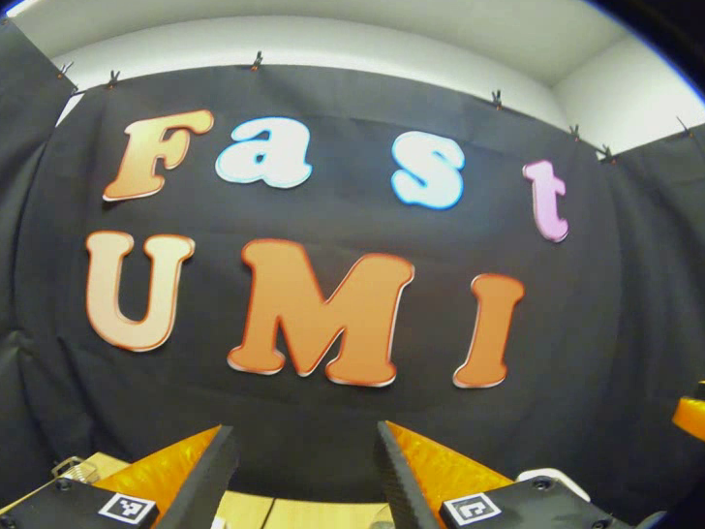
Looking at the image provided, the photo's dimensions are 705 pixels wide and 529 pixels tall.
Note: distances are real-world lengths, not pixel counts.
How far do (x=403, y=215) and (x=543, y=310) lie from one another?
359 millimetres

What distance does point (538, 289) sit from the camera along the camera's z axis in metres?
0.549

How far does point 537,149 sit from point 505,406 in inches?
25.42

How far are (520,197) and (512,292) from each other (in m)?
0.225

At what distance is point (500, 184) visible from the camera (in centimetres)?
58.7

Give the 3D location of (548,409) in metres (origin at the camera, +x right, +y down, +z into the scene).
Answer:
(0.455, 0.336, 0.515)

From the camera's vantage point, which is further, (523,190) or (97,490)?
(523,190)

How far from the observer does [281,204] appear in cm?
54.7

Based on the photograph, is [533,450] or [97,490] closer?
[97,490]

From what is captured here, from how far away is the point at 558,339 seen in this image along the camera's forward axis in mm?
529

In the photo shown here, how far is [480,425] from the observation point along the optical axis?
534 millimetres

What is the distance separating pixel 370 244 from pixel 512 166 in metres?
0.391

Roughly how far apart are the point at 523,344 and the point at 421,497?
0.587 m

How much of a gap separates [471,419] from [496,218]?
0.462 metres

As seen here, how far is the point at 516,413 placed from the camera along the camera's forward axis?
527 mm

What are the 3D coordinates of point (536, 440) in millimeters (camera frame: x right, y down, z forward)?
(456, 432, 514)

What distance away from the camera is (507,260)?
0.566m

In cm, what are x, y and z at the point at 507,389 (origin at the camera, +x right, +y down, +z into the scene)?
(33.4, 27.7, 53.6)

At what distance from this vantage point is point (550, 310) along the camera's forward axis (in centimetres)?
53.9

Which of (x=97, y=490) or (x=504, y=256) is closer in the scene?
(x=97, y=490)

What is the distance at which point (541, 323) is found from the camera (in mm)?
540
